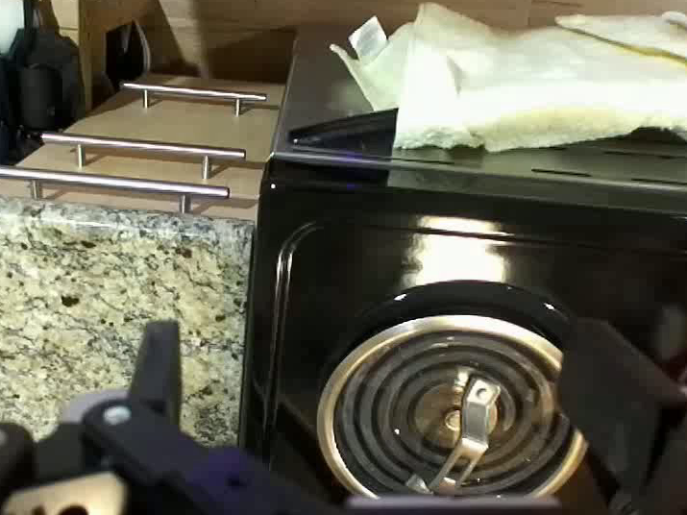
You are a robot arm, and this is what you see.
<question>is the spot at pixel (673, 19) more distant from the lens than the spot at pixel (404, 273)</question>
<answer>Yes.</answer>
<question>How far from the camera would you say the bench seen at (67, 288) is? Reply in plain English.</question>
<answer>Approximately 50.8 cm.</answer>
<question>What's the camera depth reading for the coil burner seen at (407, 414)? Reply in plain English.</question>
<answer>Estimated at 48.2 cm.</answer>
